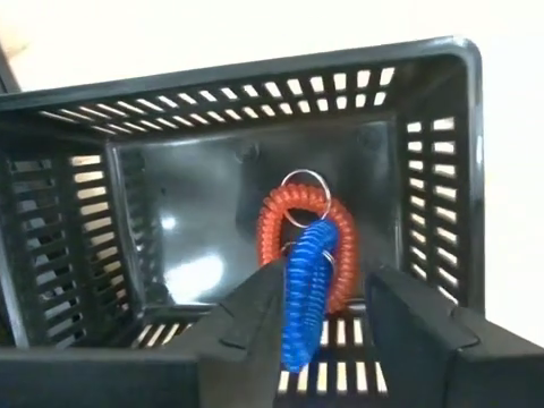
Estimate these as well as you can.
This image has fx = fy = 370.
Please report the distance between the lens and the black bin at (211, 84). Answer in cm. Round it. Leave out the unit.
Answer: 11
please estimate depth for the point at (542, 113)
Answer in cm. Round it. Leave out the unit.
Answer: 13
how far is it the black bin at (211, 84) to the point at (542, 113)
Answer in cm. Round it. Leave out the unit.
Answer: 12
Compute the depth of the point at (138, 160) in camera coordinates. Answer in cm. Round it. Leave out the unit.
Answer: 17
